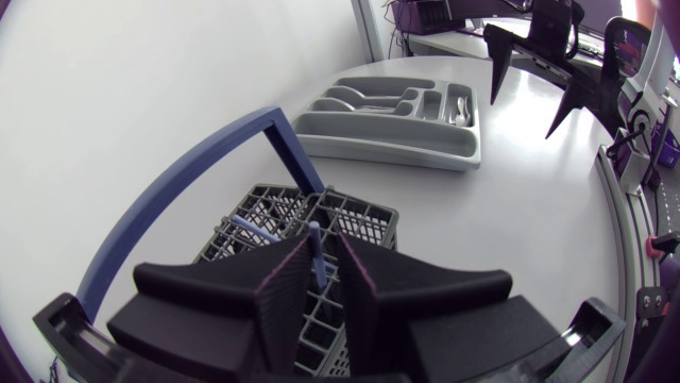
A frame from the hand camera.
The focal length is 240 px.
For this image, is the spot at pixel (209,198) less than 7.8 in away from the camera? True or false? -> False.
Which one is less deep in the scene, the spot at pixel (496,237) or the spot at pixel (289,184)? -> The spot at pixel (496,237).
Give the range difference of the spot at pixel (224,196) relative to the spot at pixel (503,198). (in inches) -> About 7.0 in.
